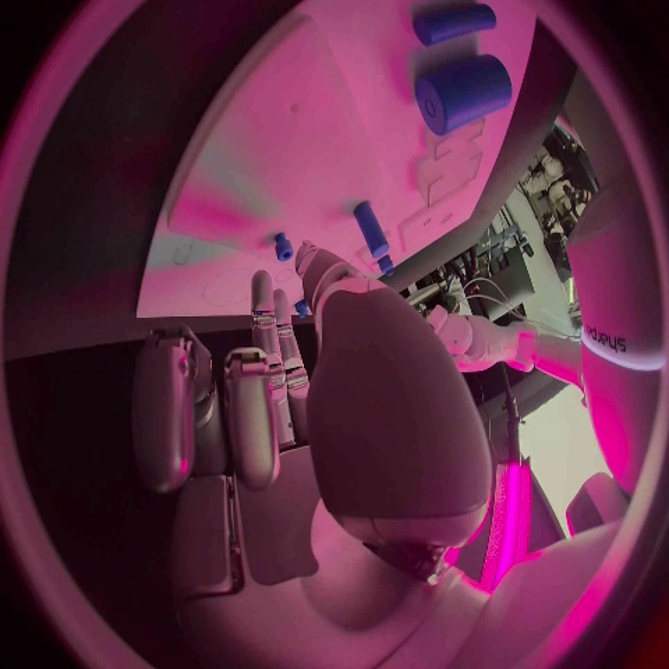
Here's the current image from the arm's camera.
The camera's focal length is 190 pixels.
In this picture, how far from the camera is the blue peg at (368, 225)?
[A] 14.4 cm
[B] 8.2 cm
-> A
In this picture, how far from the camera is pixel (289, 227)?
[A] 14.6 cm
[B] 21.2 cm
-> A
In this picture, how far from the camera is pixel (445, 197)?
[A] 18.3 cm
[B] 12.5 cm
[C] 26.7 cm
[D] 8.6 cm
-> A
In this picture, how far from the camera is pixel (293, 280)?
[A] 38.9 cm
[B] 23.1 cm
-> B
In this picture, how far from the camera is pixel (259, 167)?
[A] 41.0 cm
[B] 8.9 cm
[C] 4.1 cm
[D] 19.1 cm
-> B
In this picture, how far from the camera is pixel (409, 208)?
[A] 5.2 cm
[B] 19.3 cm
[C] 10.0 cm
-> B
